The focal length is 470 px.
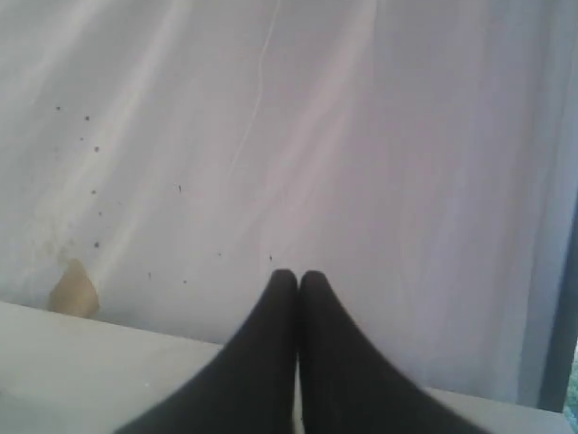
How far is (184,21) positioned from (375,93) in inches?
14.11

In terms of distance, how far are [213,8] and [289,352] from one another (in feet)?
2.698

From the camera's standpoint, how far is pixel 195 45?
2.671 ft

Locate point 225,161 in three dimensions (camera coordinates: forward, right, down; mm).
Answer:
(837, -113, -100)

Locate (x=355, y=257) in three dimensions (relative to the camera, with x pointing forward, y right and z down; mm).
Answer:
(815, 116, 70)

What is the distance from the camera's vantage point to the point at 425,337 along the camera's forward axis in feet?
2.658

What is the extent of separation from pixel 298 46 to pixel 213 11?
0.532 feet

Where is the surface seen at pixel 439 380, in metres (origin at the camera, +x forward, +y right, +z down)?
(0.816, 0.256, 0.278)

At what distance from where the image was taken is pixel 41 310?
957 millimetres

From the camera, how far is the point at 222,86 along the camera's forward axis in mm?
816

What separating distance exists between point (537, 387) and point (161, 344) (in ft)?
2.099

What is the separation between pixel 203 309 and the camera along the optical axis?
891 mm

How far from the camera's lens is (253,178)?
2.727 ft

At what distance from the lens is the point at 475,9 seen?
0.716 m

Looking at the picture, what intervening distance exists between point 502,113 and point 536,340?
0.371 meters

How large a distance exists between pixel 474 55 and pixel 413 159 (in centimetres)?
18.6

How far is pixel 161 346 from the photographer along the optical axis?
850mm

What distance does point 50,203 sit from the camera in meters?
0.922
